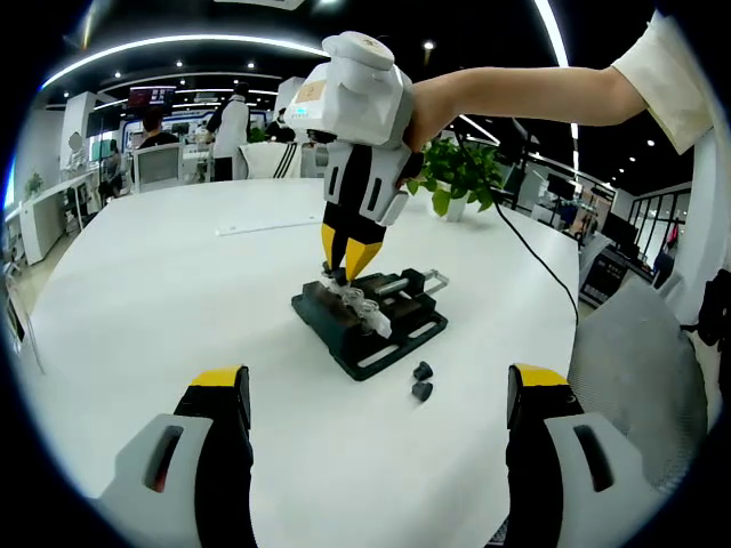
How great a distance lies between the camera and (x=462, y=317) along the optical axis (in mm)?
320

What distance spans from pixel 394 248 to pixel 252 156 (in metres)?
0.818

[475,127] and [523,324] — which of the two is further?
[475,127]

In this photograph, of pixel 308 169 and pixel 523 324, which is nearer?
pixel 523 324

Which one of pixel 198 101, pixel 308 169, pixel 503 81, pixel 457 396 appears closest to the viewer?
pixel 503 81

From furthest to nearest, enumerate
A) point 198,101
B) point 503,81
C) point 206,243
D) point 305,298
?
point 198,101 > point 206,243 > point 305,298 > point 503,81

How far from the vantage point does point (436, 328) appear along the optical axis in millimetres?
282

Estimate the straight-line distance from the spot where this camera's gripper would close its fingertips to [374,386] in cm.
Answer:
10.0

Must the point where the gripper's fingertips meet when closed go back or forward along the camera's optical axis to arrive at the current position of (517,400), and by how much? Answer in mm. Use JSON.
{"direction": "back", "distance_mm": 41}

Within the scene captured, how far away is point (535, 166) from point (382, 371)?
6.349 m

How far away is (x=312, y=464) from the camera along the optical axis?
4.91 inches

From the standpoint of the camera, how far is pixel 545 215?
13.639ft

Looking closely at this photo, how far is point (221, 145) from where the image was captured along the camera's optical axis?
1.612m

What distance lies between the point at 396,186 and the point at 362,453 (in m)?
0.204

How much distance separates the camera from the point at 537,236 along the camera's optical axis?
0.964 m

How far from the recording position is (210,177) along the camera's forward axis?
1835 millimetres

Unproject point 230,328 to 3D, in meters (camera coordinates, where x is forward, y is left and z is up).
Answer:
(0.224, 0.157, -0.067)

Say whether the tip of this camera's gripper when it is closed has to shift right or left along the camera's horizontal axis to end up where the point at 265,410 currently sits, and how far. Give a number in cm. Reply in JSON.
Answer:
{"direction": "left", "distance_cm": 9.1}

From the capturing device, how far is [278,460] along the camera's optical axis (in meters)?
0.120

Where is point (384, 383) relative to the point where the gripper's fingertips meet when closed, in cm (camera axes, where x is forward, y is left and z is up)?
(9.1, -0.6, -5.0)

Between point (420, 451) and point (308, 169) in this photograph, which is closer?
point (420, 451)

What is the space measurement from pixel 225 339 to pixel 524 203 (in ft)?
19.147

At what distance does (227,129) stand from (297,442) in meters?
2.297

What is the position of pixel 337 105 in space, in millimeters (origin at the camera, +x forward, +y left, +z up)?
(112, 20, 89)

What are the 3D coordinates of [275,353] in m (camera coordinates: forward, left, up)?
(0.212, 0.096, -0.085)

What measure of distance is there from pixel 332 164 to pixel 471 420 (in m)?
0.266

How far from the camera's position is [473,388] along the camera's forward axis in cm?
21.1
